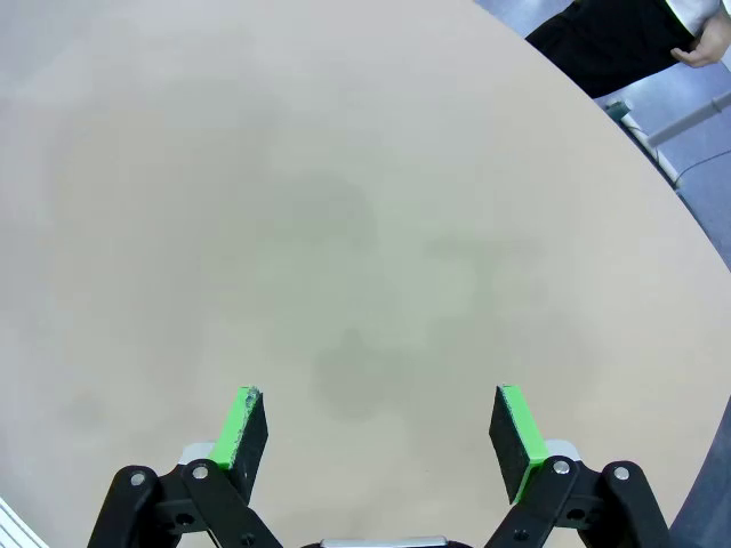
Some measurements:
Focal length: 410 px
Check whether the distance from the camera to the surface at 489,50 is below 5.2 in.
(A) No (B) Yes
(A)
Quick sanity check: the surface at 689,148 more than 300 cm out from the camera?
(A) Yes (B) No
(B)
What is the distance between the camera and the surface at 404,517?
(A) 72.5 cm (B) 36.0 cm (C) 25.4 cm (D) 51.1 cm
(C)
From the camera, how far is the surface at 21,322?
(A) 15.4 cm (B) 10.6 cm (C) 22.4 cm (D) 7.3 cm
(C)
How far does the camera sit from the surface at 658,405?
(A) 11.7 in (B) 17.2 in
(A)
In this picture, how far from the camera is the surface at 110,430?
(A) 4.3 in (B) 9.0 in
(B)
